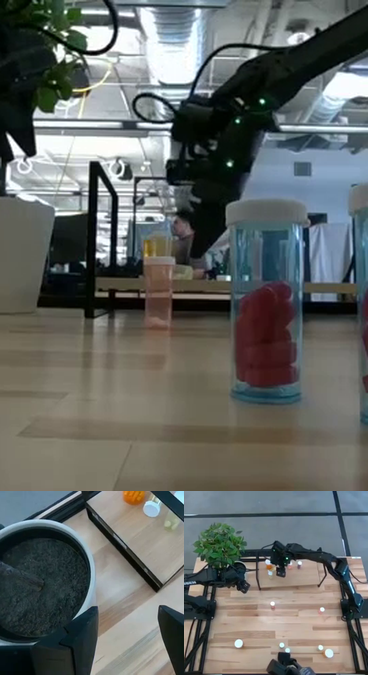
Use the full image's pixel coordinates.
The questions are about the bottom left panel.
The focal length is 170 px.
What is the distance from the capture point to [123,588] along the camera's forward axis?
11.50 inches

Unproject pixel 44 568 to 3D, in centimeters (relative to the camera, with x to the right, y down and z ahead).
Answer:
(-5.3, -1.6, 19.5)

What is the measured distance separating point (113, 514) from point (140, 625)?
195 millimetres

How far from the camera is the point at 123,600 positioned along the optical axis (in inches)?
11.29

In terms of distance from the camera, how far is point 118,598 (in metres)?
0.289

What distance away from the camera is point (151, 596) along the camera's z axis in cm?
28.1

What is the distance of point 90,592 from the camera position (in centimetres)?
15.6

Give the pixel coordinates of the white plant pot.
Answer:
[24, 583]

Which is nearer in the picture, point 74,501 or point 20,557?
point 20,557

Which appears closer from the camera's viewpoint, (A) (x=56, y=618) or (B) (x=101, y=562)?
(A) (x=56, y=618)

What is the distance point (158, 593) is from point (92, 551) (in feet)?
0.477

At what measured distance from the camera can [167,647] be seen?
0.283ft

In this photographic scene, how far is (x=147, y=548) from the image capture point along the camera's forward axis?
0.258 meters

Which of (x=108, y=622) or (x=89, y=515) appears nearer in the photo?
(x=108, y=622)

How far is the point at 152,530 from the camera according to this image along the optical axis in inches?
10.45

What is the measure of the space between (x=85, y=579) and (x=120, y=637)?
140 mm

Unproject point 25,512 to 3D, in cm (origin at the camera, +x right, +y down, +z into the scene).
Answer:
(-55.1, -59.2, 146.2)

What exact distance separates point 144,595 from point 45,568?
0.174 m
